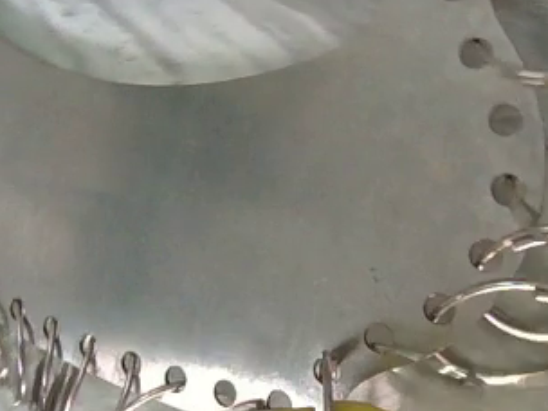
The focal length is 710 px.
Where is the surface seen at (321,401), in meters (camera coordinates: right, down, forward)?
(0.008, 0.032, 0.116)

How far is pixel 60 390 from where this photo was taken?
0.148 metres

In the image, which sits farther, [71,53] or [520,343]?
[71,53]

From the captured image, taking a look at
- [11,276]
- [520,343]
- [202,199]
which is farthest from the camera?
[11,276]

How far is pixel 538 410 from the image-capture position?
0.102m

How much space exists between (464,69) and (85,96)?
0.073m

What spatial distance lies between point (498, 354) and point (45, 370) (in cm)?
9.2

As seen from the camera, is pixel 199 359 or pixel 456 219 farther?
pixel 199 359

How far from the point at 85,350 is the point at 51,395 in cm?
1.6

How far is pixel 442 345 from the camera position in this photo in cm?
10.6

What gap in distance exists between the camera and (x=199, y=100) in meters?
0.125

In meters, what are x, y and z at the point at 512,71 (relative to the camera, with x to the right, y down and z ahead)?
(0.034, -0.019, 0.099)

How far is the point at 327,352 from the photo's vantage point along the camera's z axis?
115mm

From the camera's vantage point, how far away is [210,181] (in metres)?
0.124

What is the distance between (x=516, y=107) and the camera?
9.9 centimetres

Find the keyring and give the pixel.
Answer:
(137, 404)

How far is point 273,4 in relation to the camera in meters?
0.117
